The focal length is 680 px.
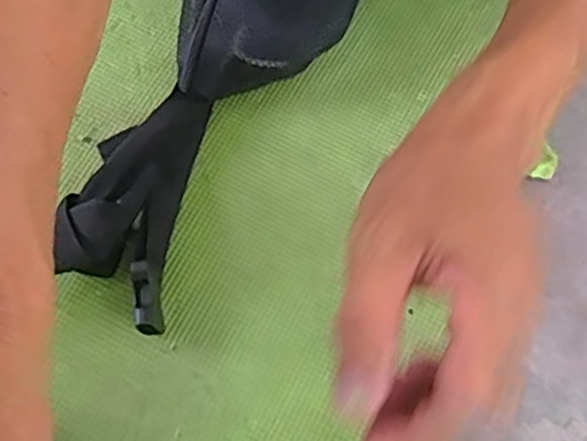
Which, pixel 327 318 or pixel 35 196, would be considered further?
pixel 327 318

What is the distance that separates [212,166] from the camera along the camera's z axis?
1.611ft

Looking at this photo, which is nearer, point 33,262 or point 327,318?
point 33,262

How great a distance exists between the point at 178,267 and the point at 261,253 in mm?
56

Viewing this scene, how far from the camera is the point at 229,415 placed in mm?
434

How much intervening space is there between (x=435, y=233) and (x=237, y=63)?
256 millimetres

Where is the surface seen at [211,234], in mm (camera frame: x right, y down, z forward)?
(-55, 9, 475)

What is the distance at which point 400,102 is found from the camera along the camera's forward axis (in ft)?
1.638

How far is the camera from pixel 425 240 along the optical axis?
0.825 ft

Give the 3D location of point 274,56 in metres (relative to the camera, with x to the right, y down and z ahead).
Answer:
(-0.013, -0.112, 0.462)

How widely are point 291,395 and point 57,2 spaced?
0.281 m

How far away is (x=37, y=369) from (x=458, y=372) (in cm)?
14.8

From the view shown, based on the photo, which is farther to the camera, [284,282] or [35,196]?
[284,282]

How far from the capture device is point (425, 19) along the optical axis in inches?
20.53

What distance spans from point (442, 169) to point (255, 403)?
0.234 metres

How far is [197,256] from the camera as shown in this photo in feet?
1.546

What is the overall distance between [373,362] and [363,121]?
0.281 meters

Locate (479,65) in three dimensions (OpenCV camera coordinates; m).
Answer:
(0.082, -0.068, 0.291)

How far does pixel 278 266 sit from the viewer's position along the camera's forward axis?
18.26 inches

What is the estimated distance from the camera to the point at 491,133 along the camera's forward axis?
0.270 metres

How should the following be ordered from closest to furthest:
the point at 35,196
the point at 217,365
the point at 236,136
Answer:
the point at 35,196 < the point at 217,365 < the point at 236,136

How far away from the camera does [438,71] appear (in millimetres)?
505

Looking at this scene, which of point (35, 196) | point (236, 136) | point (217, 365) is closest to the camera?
point (35, 196)
